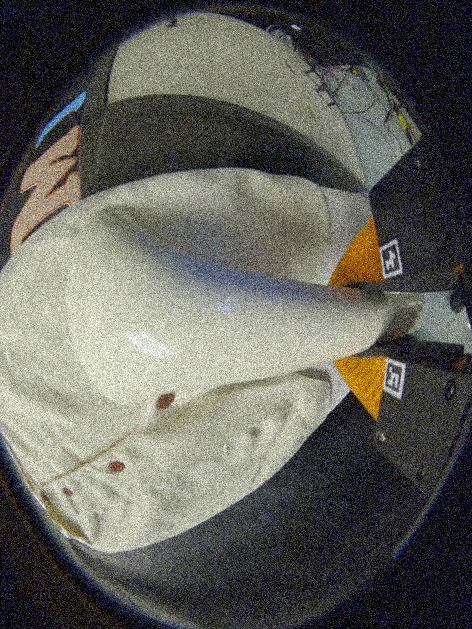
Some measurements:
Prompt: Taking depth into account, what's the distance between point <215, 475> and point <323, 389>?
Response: 7.4 inches

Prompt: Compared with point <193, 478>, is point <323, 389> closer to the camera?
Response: No

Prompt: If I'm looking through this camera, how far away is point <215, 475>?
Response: 7.4 inches

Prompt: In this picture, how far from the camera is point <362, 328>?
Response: 3.3 inches

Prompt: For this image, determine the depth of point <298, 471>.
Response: 16.1 inches

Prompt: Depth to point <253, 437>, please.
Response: 8.2 inches

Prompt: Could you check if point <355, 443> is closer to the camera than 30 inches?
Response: Yes

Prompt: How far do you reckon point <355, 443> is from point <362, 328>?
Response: 24.3 inches

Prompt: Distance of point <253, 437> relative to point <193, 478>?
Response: 3.5 inches

